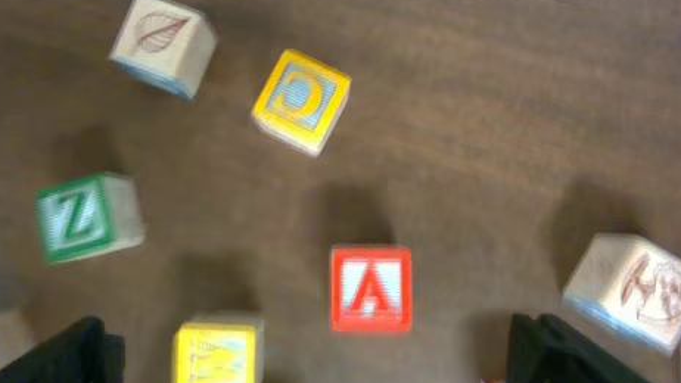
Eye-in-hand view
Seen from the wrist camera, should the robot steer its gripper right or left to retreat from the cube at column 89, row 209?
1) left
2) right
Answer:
2) right
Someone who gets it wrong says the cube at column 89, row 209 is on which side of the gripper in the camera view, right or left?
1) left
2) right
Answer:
2) right
